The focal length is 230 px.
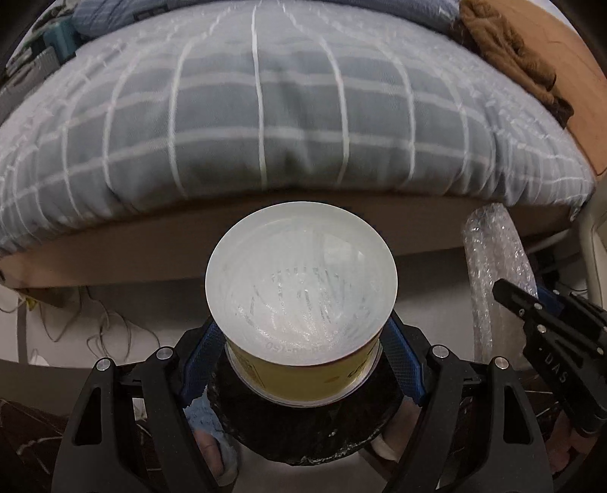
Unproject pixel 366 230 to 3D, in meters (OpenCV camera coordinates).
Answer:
(0.024, -0.007, 0.083)

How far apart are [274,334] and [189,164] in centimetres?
9.8

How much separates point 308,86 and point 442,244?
1.141 feet

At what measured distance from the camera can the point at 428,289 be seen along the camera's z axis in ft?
1.987

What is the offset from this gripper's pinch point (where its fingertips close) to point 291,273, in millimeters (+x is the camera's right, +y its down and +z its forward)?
(-3, -27, -59)

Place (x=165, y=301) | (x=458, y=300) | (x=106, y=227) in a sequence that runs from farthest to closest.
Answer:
(x=458, y=300)
(x=165, y=301)
(x=106, y=227)

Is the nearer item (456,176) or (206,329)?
(206,329)

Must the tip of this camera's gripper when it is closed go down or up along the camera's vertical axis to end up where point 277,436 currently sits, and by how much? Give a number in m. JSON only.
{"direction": "down", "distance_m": 0.254}

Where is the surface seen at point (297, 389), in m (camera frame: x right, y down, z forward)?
(-0.002, 0.057, 0.083)

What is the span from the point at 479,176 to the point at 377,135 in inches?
4.37

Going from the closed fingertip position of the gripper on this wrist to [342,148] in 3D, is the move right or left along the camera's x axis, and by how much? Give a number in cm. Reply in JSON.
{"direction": "right", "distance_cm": 2.3}

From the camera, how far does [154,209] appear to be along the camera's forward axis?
0.431 feet

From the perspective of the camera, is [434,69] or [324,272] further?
[434,69]

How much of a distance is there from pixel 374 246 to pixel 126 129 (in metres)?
0.145

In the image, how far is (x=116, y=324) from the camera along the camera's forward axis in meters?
0.486

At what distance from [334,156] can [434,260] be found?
25.92 inches

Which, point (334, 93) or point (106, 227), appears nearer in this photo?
point (334, 93)

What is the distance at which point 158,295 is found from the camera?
0.535m

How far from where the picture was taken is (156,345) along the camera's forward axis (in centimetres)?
48.7

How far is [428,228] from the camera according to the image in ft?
0.901

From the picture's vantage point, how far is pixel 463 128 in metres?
0.125

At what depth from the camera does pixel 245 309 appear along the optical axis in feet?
0.212

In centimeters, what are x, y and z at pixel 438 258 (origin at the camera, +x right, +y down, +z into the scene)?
(43.3, 3.0, 64.8)

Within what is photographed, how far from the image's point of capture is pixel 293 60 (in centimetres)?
10.8

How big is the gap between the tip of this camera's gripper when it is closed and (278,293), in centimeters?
6.6

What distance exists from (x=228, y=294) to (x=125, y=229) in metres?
0.179

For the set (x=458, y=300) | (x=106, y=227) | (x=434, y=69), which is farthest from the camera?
(x=458, y=300)
